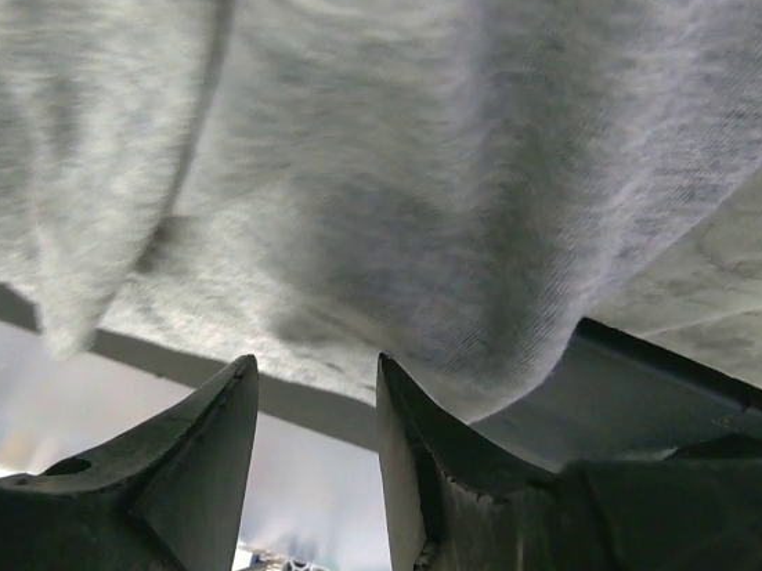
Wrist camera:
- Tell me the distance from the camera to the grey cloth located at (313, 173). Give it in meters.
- 0.098 m
